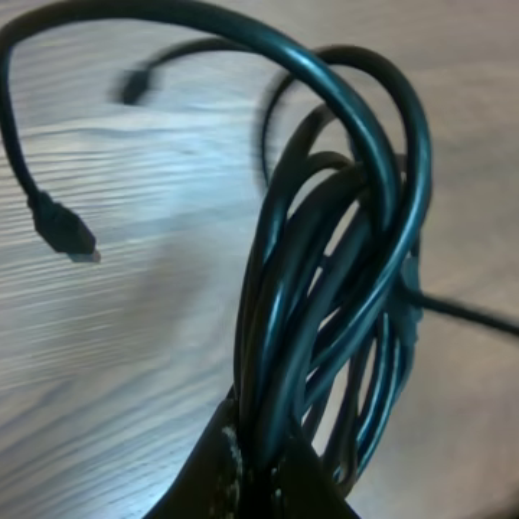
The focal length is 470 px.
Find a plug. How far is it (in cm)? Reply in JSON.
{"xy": [65, 232], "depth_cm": 30.3}
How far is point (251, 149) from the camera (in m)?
0.332
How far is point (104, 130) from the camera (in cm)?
30.8
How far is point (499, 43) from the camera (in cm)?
38.3
